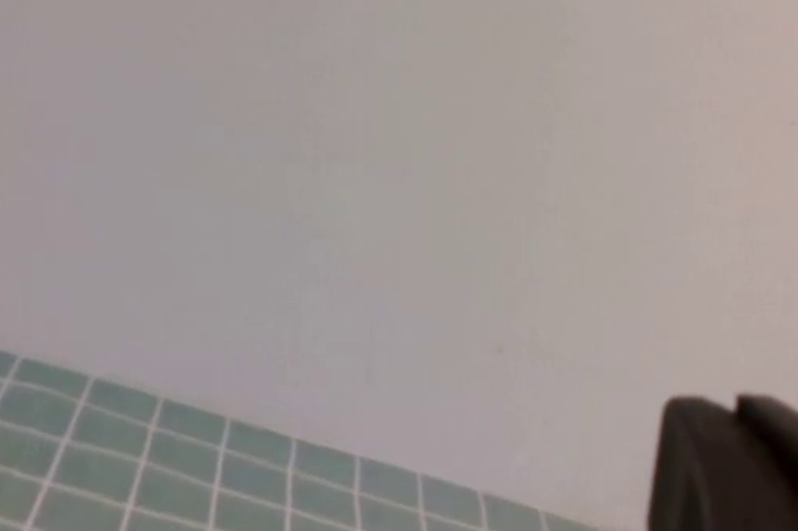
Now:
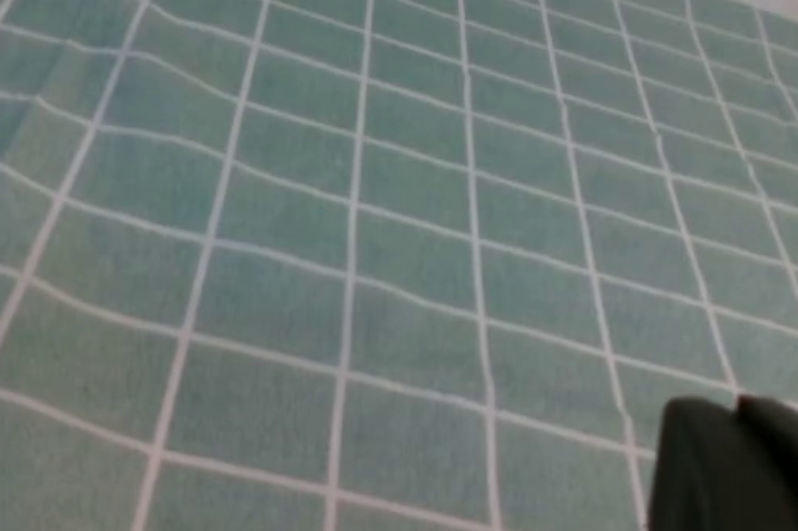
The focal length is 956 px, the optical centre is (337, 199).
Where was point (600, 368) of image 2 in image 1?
out of view
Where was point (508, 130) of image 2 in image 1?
out of view
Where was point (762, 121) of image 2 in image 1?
out of view
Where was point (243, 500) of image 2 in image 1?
out of view
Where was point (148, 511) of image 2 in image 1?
out of view
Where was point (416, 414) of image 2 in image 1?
out of view
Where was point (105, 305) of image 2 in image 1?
out of view
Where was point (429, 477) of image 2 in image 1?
out of view
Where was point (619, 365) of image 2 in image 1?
out of view
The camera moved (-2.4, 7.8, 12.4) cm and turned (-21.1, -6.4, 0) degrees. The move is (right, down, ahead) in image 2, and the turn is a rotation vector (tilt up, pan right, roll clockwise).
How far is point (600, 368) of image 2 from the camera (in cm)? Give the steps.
Match in image 1: out of view, so can't triangulate
Depth by eye ≈ 33.2 cm
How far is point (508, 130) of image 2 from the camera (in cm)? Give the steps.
Match in image 1: out of view, so can't triangulate
Depth by eye ≈ 41.2 cm
